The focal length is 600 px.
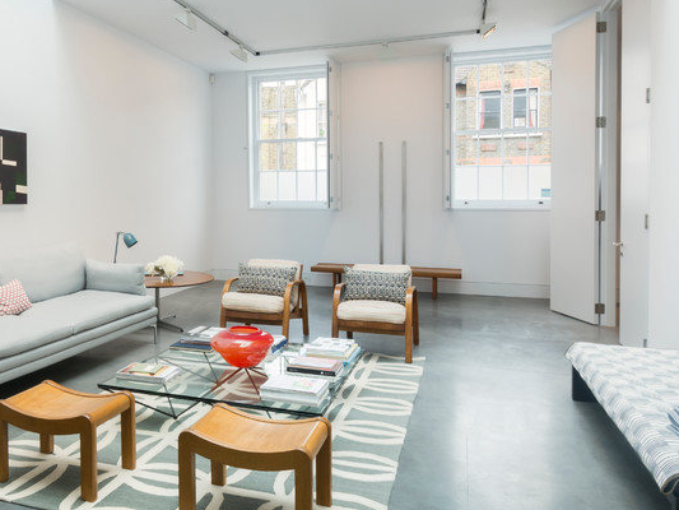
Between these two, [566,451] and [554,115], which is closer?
[566,451]

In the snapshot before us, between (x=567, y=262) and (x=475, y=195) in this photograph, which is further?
(x=475, y=195)

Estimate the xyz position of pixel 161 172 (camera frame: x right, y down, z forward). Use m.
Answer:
(-2.41, -1.11, 7.71)

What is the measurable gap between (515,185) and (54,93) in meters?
6.12

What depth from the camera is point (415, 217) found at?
892cm

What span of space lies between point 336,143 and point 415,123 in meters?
1.23

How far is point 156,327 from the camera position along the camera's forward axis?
16.9 ft

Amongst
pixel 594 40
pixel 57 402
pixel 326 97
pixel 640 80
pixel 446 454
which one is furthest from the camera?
pixel 326 97

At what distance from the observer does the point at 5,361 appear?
3.44 meters

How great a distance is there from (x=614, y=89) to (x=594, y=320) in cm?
236

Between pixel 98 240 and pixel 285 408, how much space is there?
4204 millimetres

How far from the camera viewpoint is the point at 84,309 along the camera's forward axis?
14.7ft

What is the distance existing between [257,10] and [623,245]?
4.14m

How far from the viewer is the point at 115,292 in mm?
5243

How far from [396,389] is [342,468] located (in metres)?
1.30

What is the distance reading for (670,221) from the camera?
14.6ft

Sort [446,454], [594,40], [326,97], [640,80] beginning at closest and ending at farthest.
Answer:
[446,454]
[640,80]
[594,40]
[326,97]

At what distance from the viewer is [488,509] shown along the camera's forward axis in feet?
9.12

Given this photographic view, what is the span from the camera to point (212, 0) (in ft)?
19.0

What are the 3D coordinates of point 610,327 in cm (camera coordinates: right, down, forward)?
(265, 70, 675)

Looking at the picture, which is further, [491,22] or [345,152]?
[345,152]

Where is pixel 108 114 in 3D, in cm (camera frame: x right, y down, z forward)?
(-264, -161, 641)

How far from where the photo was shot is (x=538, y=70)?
338 inches
